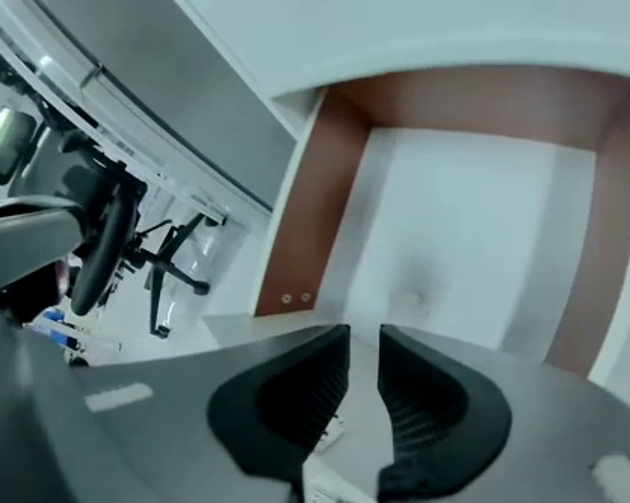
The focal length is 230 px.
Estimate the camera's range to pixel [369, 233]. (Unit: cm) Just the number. 29
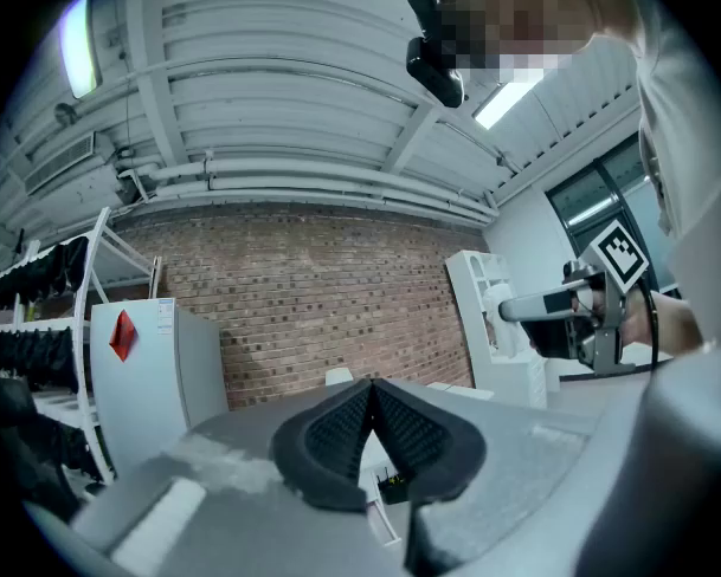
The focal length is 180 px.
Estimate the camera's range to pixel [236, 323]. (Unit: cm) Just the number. 105
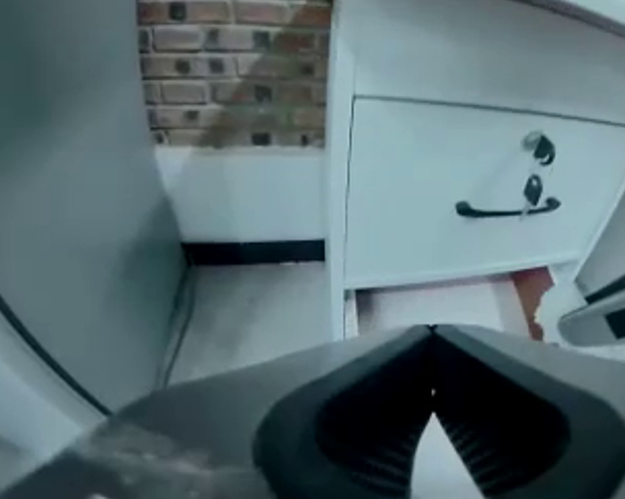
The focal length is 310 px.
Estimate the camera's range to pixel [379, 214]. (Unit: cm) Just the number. 25
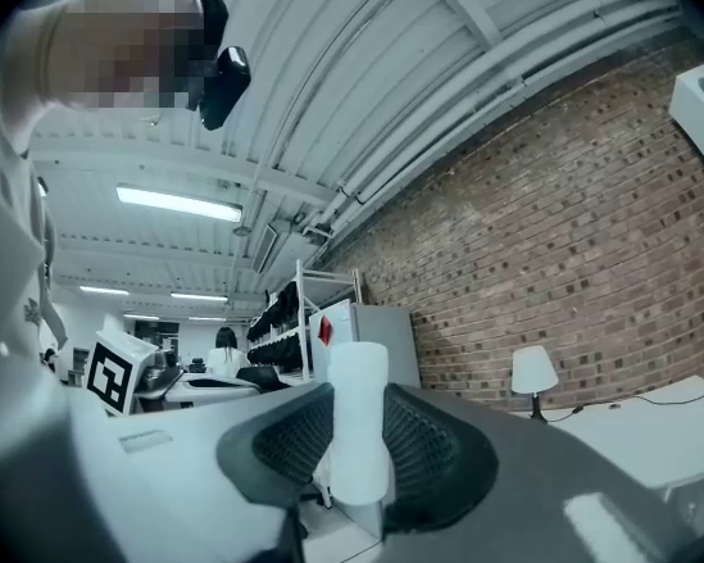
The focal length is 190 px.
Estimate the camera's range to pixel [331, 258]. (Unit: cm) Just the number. 251
